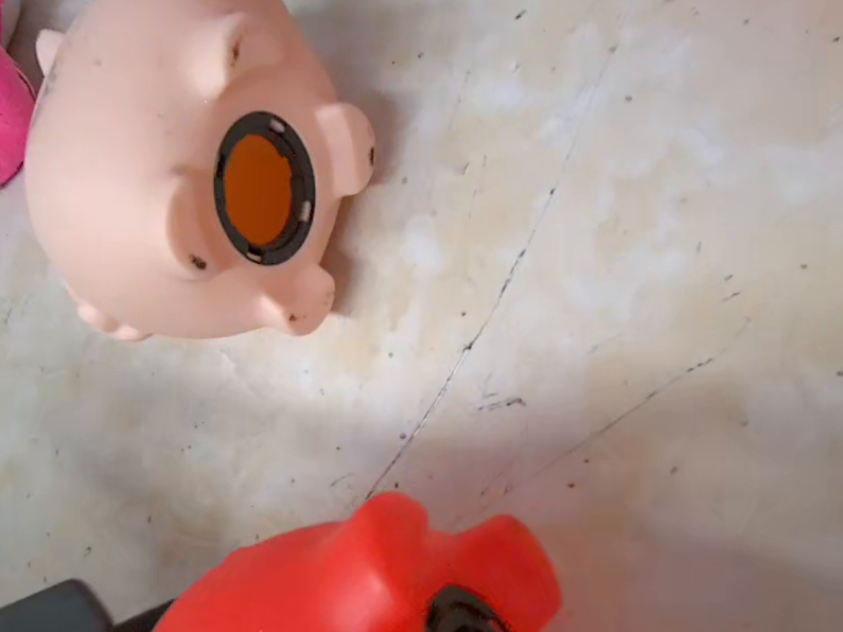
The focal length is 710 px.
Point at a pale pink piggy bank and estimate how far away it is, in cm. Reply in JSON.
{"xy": [198, 152], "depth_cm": 20.9}
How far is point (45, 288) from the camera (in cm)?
38.6
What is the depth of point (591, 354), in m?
0.215
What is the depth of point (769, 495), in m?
0.181
